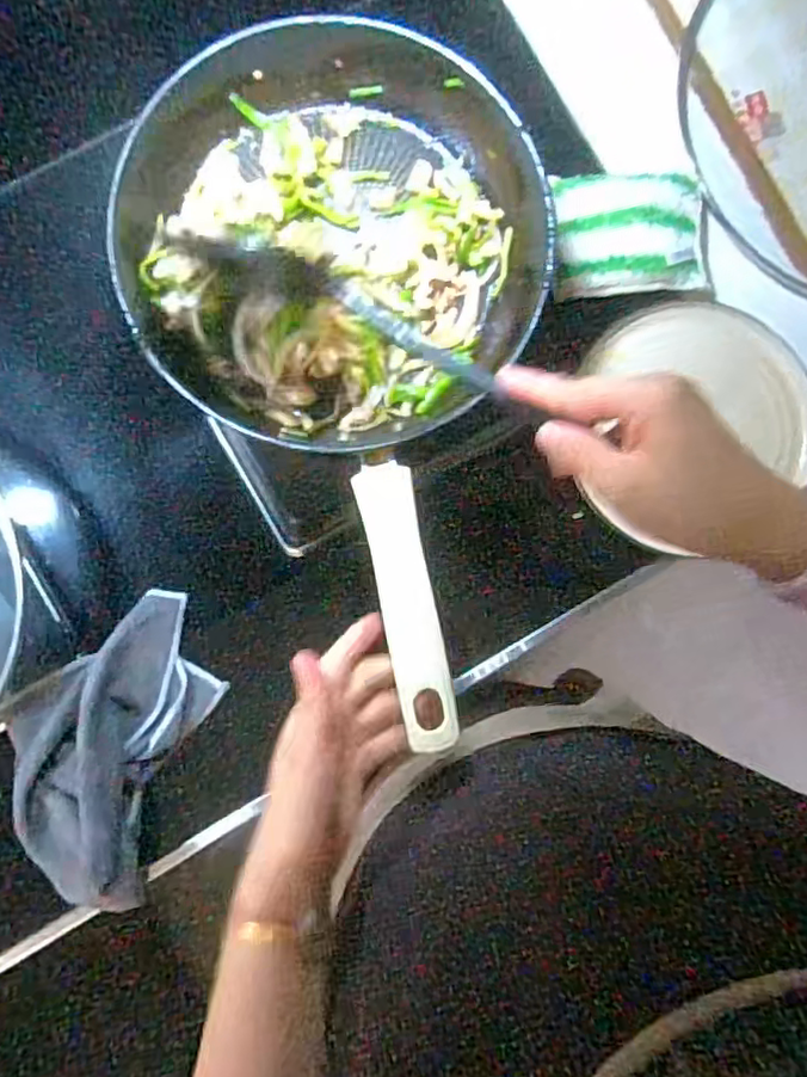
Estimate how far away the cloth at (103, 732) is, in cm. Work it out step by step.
Opposite edges: (186, 594), (63, 900)
True size ≈ 23.4 cm
Apparent size = sqrt((186 - 63)^2 + (900 - 594)^2) = 330 px
Focal length ≈ 720 px
Distance = focal length * true size / apparent size = 720 * 23.4 / 330 = 51.1 cm
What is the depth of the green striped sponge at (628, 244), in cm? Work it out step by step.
Opposite edges: (556, 232), (702, 232)
True size ≈ 11.1 cm
Apparent size = 702 - 556 = 146 px
Distance = focal length * true size / apparent size = 720 * 11.1 / 146 = 54.7 cm
